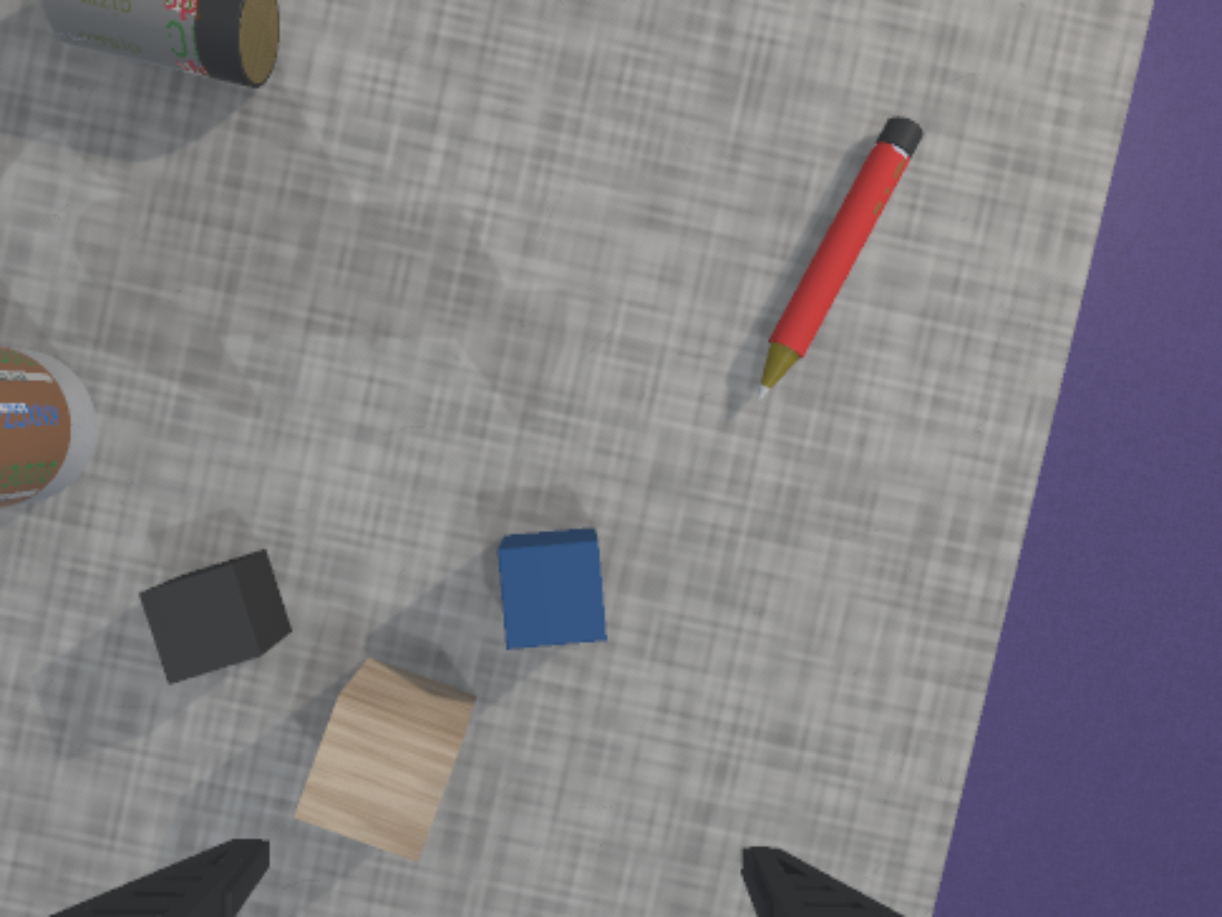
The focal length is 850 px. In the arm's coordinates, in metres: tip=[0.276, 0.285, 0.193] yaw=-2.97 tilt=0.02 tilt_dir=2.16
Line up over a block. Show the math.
Block: at (553, 588)
Where the gripper would land: (536, 629)
Error right in the picture: about 0.006 m
Error up in the picture: about 0.021 m
Picture right, in the arm's axes = (cos(yaw), sin(yaw)) = (cos(-2.97), sin(-2.97)) = (-0.985, -0.171)
Picture up, in the arm's axes = (-sin(yaw), cos(yaw)) = (0.171, -0.985)
Move = error right * picture right + error up * picture up = 0.006 * (-0.985, -0.171) + 0.021 * (0.171, -0.985) = (-0.002, -0.022) m
Target = tip + move = (0.276, 0.285) + (-0.002, -0.022) = (0.274, 0.263) m
Length of the move = sqrt((-0.002)^2 + (-0.022)^2) = 0.022 m
Already lined up (within 0.02 m)? 0.022 >= 0.02, so no
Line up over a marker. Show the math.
Marker: at (840, 248)
Where the gripper would land: (536, 629)
Error right in the picture: about 0.099 m
Error up in the picture: about 0.131 m
Picture right, in the arm's axes = (cos(yaw), sin(yaw)) = (cos(-2.97), sin(-2.97)) = (-0.985, -0.171)
Picture up, in the arm's axes = (-sin(yaw), cos(yaw)) = (0.171, -0.985)
Move = error right * picture right + error up * picture up = 0.099 * (-0.985, -0.171) + 0.131 * (0.171, -0.985) = (-0.075, -0.146) m
Target = tip + move = (0.276, 0.285) + (-0.075, -0.146) = (0.201, 0.139) m
Length of the move = sqrt((-0.075)^2 + (-0.146)^2) = 0.164 m
Already lined up (within 0.02 m)? 0.164 >= 0.02, so no
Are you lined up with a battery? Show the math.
Battery: at (162, 11)
Where the gripper would land: (536, 629)
Error right in the picture: about -0.114 m
Error up in the picture: about 0.194 m
Picture right, in the arm's axes = (cos(yaw), sin(yaw)) = (cos(-2.97), sin(-2.97)) = (-0.985, -0.171)
Picture up, in the arm's axes = (-sin(yaw), cos(yaw)) = (0.171, -0.985)
Move = error right * picture right + error up * picture up = -0.114 * (-0.985, -0.171) + 0.194 * (0.171, -0.985) = (0.145, -0.172) m
Target = tip + move = (0.276, 0.285) + (0.145, -0.172) = (0.421, 0.113) m
Length of the move = sqrt(0.145^2 + (-0.172)^2) = 0.225 m
Lined up (within 0.02 m)? 0.225 >= 0.02, so no
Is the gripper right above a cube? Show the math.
Cube: at (215, 615)
Where the gripper would land: (536, 629)
Error right in the picture: about -0.099 m
Error up in the picture: about 0.010 m
Picture right, in the arm's axes = (cos(yaw), sin(yaw)) = (cos(-2.97), sin(-2.97)) = (-0.985, -0.171)
Picture up, in the arm's axes = (-sin(yaw), cos(yaw)) = (0.171, -0.985)
Move = error right * picture right + error up * picture up = -0.099 * (-0.985, -0.171) + 0.010 * (0.171, -0.985) = (0.099, 0.007) m
Target = tip + move = (0.276, 0.285) + (0.099, 0.007) = (0.375, 0.292) m
Length of the move = sqrt(0.099^2 + 0.007^2) = 0.099 m
Lined up (within 0.02 m)? 0.099 >= 0.02, so no
